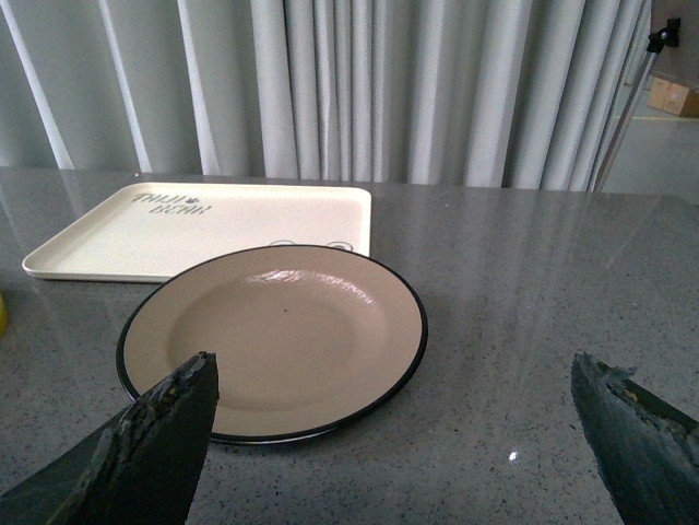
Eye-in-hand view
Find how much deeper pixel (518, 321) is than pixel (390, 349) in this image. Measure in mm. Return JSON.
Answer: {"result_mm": 93}
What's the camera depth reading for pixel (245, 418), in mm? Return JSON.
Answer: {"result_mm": 258}
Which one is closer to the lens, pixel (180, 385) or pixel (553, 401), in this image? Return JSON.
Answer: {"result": "pixel (180, 385)"}
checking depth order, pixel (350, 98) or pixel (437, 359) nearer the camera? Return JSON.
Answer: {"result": "pixel (437, 359)"}
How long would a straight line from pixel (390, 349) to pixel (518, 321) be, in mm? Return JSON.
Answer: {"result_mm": 159}
